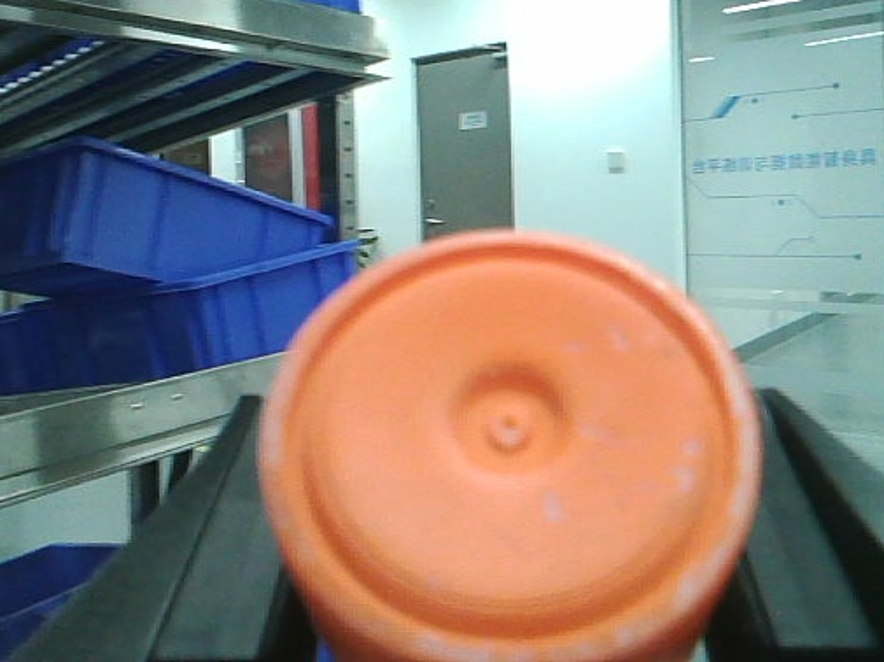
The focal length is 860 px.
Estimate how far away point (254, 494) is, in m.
0.089
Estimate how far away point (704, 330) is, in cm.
8.6
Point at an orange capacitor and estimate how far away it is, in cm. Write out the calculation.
Pixel: (510, 452)
Edges: (261, 446), (758, 446)
Apparent size = 758 − 261 = 497 px
Actual size ≈ 4.6 cm
Distance from the camera = focal length × actual size ÷ apparent size = 860 × 4.6 ÷ 497 = 8.0 cm
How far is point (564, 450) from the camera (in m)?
0.080
